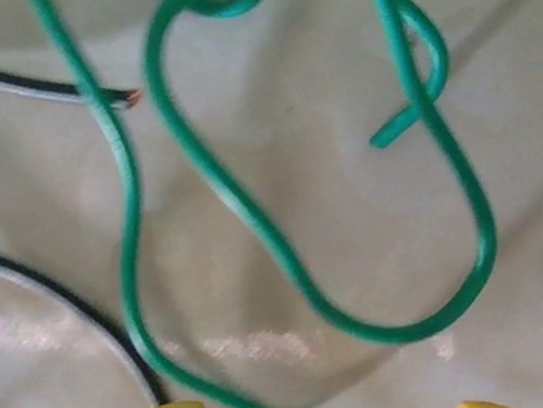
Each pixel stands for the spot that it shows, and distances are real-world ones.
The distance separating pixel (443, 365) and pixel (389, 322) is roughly 0.6 inches.
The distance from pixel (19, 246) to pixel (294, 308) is 2.1 inches.
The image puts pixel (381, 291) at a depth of 4.6 inches.
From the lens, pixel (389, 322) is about 4.7 inches away.
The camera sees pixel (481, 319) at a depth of 4.7 inches.
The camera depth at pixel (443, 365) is 4.8 inches.
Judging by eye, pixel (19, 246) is 4.6 inches from the camera.
